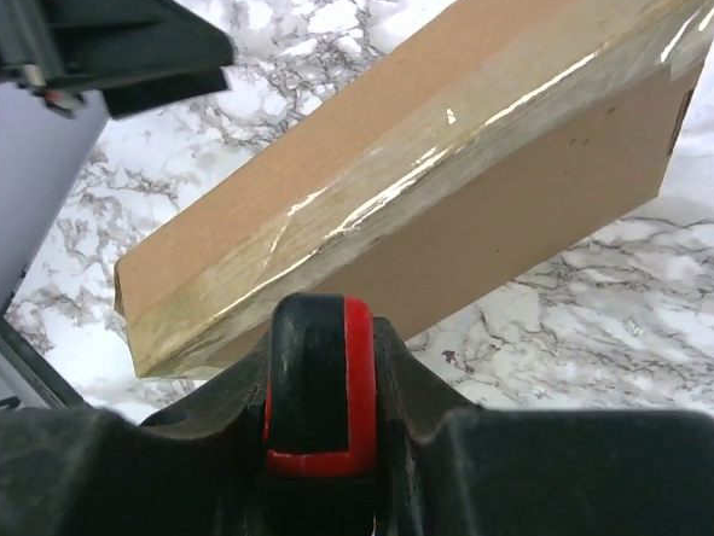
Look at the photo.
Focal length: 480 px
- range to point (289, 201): 188 mm.
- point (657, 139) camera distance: 224 mm.
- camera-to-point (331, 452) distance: 84 mm.
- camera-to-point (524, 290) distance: 319 mm.
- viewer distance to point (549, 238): 285 mm.
